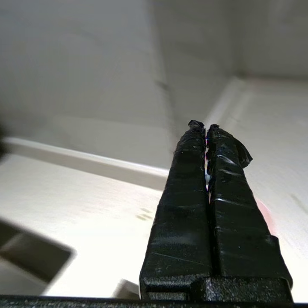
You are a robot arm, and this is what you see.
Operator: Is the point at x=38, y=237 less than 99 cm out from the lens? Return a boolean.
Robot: True
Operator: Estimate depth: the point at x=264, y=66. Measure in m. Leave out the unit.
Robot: 0.689
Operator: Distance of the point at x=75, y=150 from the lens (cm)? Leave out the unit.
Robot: 54.7
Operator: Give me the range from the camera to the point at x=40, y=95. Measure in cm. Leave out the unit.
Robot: 50.4
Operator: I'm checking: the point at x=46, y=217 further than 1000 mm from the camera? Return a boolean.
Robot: False
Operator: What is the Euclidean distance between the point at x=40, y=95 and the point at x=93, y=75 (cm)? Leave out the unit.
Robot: 14.3
